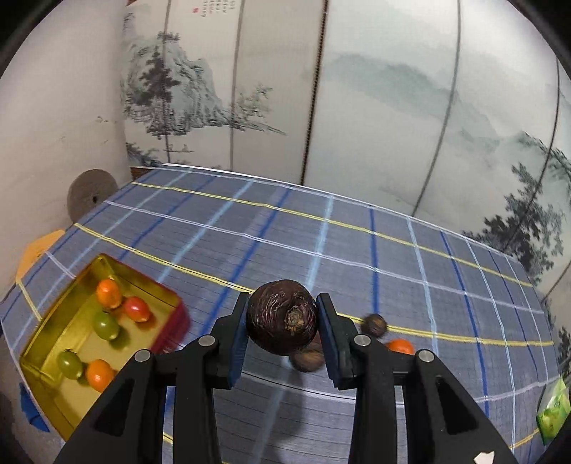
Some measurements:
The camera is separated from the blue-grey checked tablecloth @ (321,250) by 39.7 cm.
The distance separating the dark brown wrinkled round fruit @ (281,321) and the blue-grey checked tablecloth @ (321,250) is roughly 30.7 cm.
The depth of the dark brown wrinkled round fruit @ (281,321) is 9.9 cm.
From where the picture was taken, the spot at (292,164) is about 91.6 cm away.
